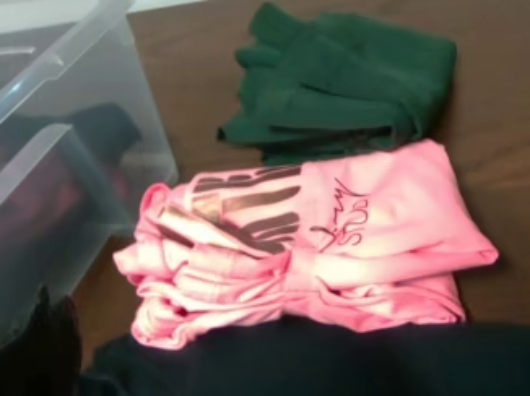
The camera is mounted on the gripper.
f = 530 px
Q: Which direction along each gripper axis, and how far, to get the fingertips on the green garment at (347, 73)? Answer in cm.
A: Move the gripper 0.3 cm right, 2.2 cm down and 24.6 cm forward.
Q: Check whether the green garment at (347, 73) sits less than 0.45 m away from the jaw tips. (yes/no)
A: yes
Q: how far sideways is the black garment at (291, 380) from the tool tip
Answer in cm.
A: My estimate is 2.1 cm left.
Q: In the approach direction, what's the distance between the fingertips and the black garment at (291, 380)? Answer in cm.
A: Something like 9.0 cm.
